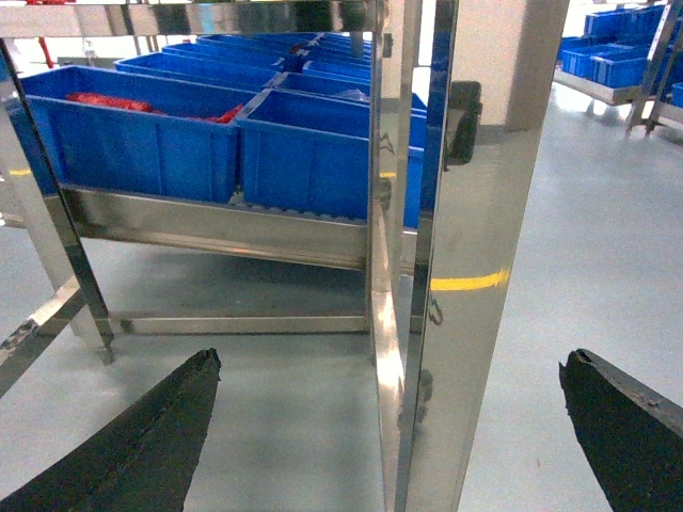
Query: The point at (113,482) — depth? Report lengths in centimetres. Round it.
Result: 7 cm
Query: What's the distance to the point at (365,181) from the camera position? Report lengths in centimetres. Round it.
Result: 86 cm
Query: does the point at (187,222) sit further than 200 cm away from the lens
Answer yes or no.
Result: no
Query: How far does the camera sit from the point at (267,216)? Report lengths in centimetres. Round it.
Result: 84 cm
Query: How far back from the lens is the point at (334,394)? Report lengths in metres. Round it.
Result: 0.83 m
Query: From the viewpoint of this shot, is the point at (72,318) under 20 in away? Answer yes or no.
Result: no
